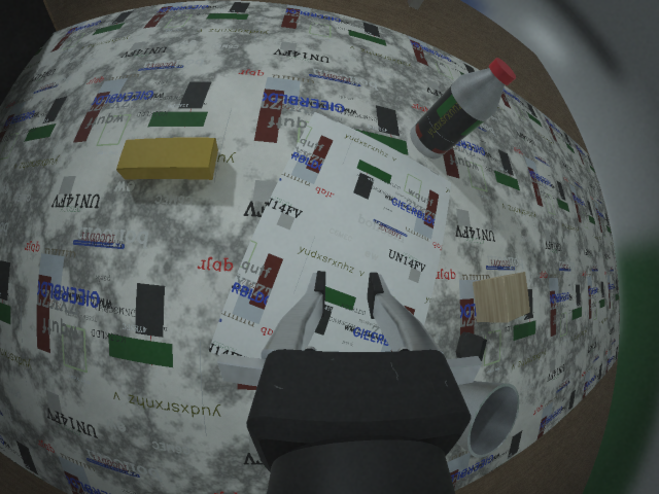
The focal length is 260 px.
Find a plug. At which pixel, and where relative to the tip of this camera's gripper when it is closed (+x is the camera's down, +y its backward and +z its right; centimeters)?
[471,346], offset (9.9, -10.4, 16.5)

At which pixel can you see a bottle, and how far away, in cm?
(461, 109), 23.7 cm

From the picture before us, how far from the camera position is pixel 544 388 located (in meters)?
0.319

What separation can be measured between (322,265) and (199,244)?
0.409 ft

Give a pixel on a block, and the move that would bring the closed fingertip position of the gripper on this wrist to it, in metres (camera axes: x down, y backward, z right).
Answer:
[168,159], offset (-0.112, -0.041, -0.171)

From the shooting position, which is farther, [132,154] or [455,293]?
[455,293]

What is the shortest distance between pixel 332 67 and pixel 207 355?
0.407 m

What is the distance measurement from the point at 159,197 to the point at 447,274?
342 mm

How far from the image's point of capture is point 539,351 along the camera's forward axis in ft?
1.076

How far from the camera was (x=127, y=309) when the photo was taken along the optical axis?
0.196 meters

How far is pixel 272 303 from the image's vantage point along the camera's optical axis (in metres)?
0.238

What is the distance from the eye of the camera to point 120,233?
208mm

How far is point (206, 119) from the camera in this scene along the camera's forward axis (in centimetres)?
25.8

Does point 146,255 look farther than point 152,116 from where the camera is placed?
No

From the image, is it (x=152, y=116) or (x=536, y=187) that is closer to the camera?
(x=152, y=116)

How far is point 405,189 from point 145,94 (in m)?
0.369

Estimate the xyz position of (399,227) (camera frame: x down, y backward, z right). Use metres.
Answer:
(-0.022, -0.292, 0.080)

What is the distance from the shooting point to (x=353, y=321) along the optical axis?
255mm

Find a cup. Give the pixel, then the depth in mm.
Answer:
(489, 416), 203 mm

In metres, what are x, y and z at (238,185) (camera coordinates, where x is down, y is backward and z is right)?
(-0.063, -0.253, -0.094)

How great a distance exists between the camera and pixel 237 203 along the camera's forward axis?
249 millimetres
